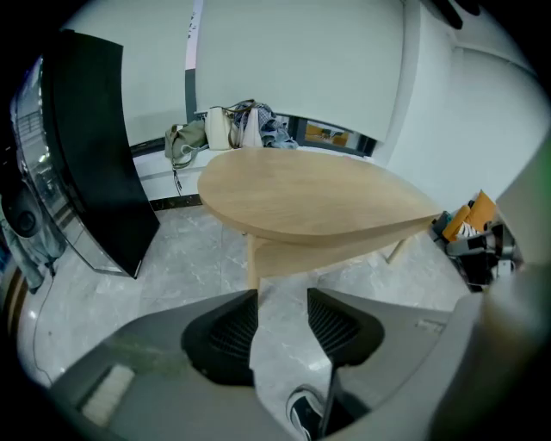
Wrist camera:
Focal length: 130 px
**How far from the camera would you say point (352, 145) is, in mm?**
1343

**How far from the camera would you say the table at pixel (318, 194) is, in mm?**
223

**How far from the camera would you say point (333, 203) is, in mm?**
204

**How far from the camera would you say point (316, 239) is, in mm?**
148

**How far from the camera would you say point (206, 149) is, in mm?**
679

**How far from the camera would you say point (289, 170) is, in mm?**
302

